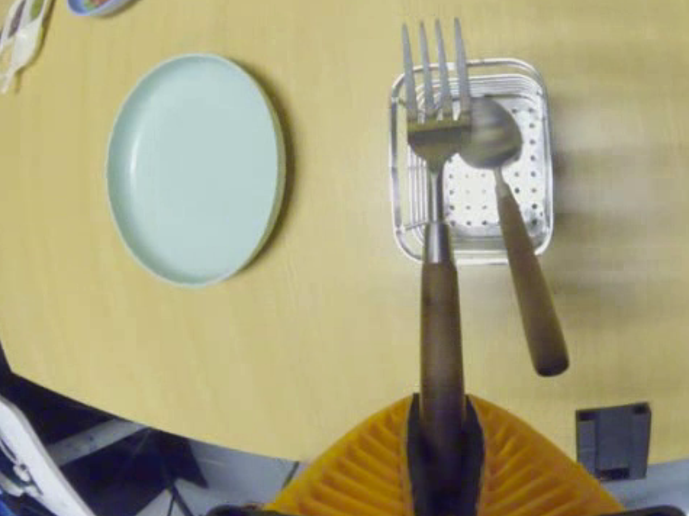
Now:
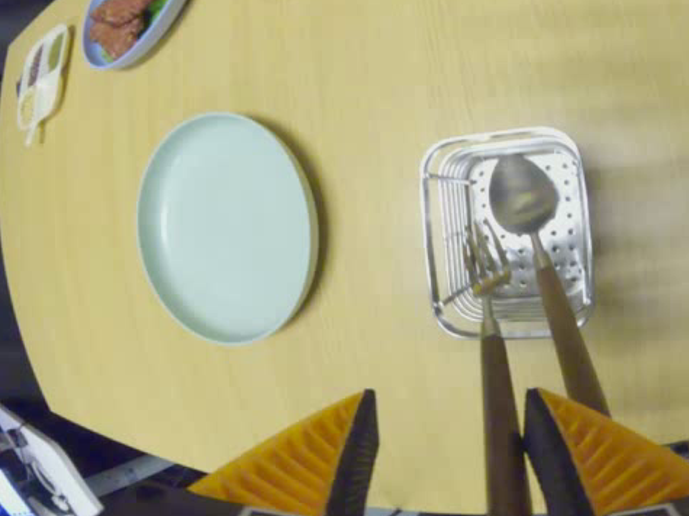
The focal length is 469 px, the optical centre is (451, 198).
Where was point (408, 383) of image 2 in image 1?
[366, 330]
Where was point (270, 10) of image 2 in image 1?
out of view
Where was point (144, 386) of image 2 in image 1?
[104, 336]
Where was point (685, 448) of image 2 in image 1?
[641, 410]
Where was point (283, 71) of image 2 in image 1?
[262, 19]
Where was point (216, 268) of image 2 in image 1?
[182, 211]
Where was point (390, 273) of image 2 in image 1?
[352, 215]
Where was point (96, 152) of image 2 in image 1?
[71, 100]
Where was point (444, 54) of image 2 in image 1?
[420, 6]
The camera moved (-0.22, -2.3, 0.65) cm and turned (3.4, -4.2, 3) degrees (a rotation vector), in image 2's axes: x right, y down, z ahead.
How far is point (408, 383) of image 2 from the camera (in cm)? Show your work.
In image 1: (366, 330)
Lens distortion: too large to triangulate
Depth ≈ 30.8 cm
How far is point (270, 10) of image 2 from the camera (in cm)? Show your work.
In image 1: out of view, so can't triangulate
Depth ≈ 35.9 cm
